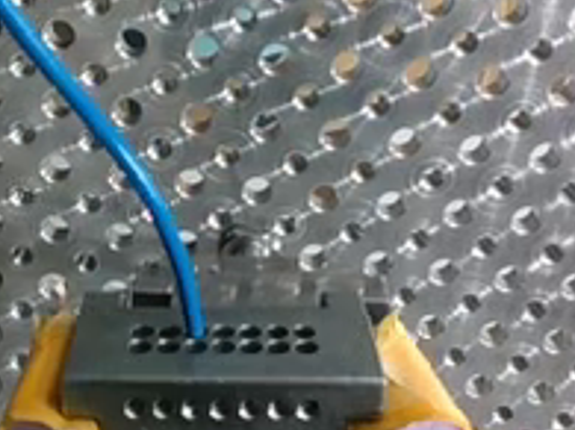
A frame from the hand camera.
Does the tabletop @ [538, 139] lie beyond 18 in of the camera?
no
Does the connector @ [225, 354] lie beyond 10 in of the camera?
no
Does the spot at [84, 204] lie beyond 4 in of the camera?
yes
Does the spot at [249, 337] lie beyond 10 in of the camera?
no
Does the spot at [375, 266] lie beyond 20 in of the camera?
no
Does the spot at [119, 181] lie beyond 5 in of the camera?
yes
